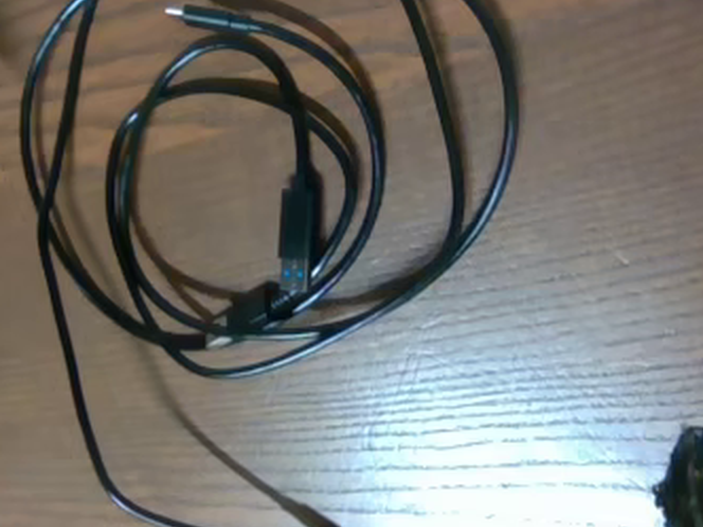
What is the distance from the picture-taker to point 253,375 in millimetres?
289

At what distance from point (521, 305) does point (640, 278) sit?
0.040 meters

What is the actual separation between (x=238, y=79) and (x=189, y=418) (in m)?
0.148

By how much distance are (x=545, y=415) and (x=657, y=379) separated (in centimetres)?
4.0

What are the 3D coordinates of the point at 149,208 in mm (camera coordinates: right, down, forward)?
(-88, -24, 292)

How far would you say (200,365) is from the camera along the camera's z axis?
0.293 meters

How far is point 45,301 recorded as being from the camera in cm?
31.5

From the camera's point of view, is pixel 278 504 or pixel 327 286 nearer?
pixel 327 286

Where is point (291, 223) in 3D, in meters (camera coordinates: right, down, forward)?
(-0.024, -0.015, 0.263)

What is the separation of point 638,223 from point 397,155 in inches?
3.39

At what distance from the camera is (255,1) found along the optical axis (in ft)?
0.867

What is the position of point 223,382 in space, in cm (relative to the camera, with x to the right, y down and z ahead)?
(-5.6, 5.1, 29.4)

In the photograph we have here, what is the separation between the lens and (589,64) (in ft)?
0.771

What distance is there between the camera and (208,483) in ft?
0.998

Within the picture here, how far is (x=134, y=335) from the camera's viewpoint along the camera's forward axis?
0.304m

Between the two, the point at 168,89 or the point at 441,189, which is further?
the point at 168,89

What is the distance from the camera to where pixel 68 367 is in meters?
0.317

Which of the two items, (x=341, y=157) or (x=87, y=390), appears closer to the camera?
(x=341, y=157)

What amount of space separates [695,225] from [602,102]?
0.166ft

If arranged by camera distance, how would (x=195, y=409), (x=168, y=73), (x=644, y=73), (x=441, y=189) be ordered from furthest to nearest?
(x=195, y=409)
(x=168, y=73)
(x=441, y=189)
(x=644, y=73)

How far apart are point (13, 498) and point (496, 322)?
0.262 meters

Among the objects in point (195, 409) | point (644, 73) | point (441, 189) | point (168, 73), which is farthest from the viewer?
point (195, 409)

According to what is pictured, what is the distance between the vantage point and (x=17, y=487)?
33.9 centimetres
